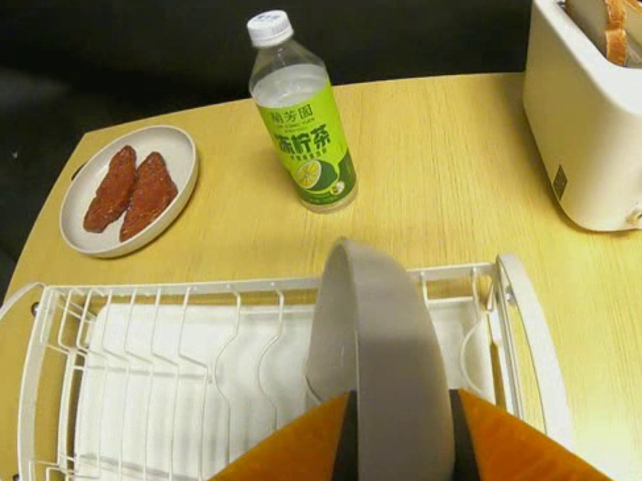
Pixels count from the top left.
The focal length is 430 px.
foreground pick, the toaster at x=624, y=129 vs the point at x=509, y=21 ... the toaster at x=624, y=129
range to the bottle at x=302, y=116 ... 0.304 m
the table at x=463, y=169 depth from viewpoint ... 0.408 m
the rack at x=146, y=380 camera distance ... 0.340 m
